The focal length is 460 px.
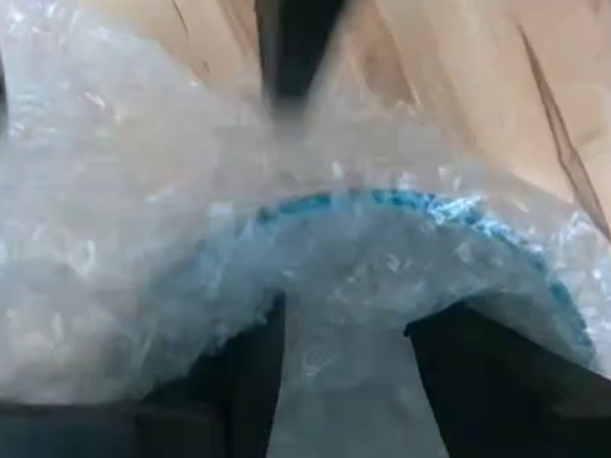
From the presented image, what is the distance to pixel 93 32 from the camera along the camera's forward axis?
5.84 inches

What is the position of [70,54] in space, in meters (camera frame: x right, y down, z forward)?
(-0.076, -0.056, 0.148)

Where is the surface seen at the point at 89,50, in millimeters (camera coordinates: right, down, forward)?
(-70, -58, 148)

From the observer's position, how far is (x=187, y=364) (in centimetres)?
6.8

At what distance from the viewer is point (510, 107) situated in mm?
183

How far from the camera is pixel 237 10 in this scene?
164 millimetres

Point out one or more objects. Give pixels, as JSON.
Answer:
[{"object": "bubble-wrapped mug", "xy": [417, 251]}, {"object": "wrap", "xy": [59, 251]}]

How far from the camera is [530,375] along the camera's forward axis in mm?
65

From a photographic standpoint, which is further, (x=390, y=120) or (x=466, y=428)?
(x=390, y=120)

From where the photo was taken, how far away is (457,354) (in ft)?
0.27

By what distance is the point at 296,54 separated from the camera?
0.07 meters

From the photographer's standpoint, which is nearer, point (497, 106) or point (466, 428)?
point (466, 428)

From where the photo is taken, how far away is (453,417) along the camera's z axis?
0.08m

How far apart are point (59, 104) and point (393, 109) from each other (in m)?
0.12

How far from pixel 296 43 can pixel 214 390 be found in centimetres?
5.1

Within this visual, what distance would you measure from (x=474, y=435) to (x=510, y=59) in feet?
0.51

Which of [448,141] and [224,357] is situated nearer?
[224,357]
